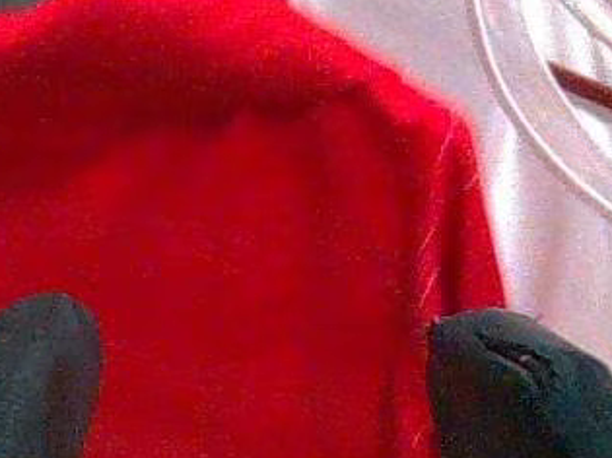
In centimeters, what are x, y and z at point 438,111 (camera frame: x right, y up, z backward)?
(3.4, 3.1, -21.8)

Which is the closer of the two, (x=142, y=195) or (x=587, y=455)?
(x=587, y=455)

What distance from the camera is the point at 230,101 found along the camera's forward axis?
9.48 inches

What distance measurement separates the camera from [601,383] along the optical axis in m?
0.077

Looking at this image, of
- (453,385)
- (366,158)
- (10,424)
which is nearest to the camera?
(10,424)

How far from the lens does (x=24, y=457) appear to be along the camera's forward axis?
0.216ft

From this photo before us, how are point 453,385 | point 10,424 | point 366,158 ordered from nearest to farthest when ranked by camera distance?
point 10,424, point 453,385, point 366,158

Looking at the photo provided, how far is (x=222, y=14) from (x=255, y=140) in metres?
0.041

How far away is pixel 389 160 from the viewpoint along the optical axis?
22.8 cm

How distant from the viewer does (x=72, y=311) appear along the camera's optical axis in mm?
91

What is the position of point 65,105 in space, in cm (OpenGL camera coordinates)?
(-8.1, 4.1, -26.1)

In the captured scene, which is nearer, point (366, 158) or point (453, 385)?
point (453, 385)

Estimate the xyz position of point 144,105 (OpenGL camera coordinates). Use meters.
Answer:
(-0.052, 0.039, -0.252)

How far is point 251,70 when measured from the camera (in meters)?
0.229

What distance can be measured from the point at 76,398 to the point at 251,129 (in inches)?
6.60

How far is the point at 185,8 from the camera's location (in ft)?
0.729

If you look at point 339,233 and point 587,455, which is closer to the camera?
point 587,455

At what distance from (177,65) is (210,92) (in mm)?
13

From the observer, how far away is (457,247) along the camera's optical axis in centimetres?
23.0

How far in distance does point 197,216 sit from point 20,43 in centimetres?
8.3

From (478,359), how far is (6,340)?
0.164 feet

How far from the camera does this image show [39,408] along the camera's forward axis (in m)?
0.071
